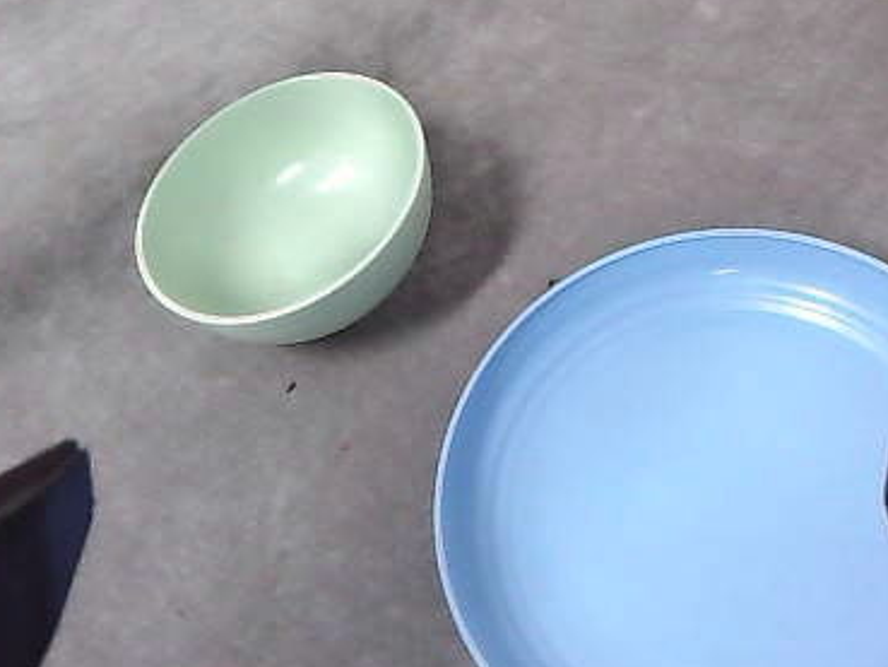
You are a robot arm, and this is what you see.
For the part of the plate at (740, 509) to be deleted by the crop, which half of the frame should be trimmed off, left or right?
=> Right
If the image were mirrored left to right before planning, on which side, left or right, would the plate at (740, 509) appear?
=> Left
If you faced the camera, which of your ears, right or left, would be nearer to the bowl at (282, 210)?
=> Right
